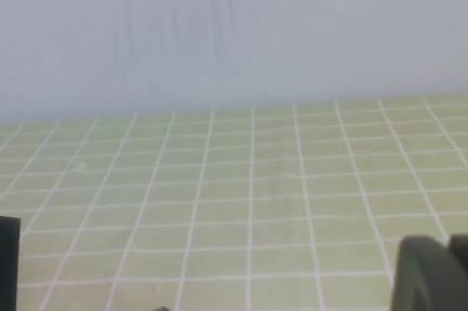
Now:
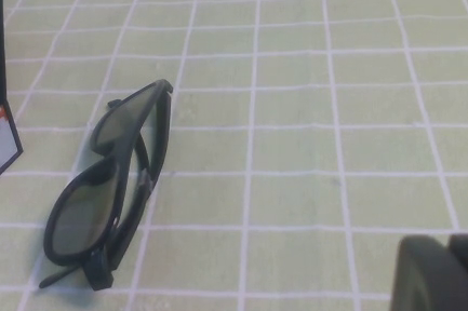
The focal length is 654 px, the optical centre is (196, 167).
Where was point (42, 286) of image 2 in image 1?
out of view
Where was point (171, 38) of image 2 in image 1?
[170, 260]
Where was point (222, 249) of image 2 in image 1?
out of view
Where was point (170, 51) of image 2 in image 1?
[169, 273]
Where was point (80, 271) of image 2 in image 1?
out of view
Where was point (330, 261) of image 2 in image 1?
out of view
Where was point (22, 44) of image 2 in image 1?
[30, 269]
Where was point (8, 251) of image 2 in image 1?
out of view
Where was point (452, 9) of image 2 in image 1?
[428, 231]
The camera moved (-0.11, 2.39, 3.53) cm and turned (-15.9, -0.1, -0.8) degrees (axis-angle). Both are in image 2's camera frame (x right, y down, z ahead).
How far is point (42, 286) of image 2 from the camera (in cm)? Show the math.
Match in image 1: out of view, so can't triangulate
Depth by eye: about 30.7 cm
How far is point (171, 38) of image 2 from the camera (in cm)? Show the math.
Match in image 1: (170, 260)
Lens distortion: small
Without the rotation = (170, 260) rotated by (15.9, 0.1, 0.8) degrees = (171, 77)
Shift in y = 77 - 38 = 39 px
Pixels from centre = 77 - 167 = -90 px
Depth = (focal length * move down - pixels from centre * move ahead) / shift = (654 * 2.39 - (-90) * 3.53) / 39 = (1563.06 - (-317.7)) / 39 = 1880.76 / 39 = 48.2 cm
